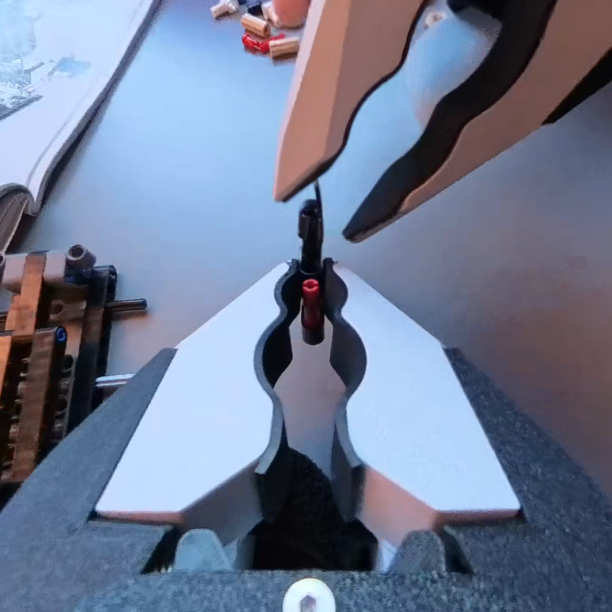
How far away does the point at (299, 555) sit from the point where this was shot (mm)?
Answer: Somewhere near 137 mm.
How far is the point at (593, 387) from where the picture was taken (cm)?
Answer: 15.2 cm, roughly.
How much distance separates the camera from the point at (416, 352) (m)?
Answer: Approximately 0.095 m.
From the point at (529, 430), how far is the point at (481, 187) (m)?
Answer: It's about 0.144 m.
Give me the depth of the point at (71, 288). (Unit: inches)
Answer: It's about 6.8 in away.
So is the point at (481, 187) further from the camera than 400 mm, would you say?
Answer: Nope
